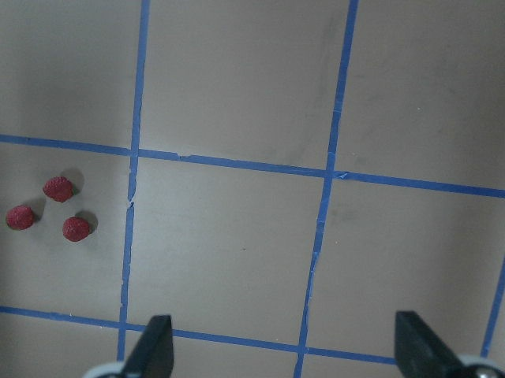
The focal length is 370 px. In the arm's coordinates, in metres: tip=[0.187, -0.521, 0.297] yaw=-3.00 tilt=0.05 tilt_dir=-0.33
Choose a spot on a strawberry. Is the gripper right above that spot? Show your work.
Strawberry: pixel (20, 218)
Where the gripper would land: (277, 216)
Gap right in the picture: about -0.319 m
Gap up in the picture: about 0.008 m
Picture right, in the arm's axes = (cos(yaw), sin(yaw)) = (cos(-3.00), sin(-3.00)) = (-0.990, -0.141)
Picture up, in the arm's axes = (-sin(yaw), cos(yaw)) = (0.141, -0.990)
Move = gap right * picture right + gap up * picture up = -0.319 * (-0.990, -0.141) + 0.008 * (0.141, -0.990) = (0.317, 0.037) m
Goal = tip + move = (0.187, -0.521) + (0.317, 0.037) = (0.504, -0.484) m
Distance to move = sqrt(0.317^2 + 0.037^2) = 0.319 m
Lined up (within 0.02 m)? 0.319 >= 0.02, so no
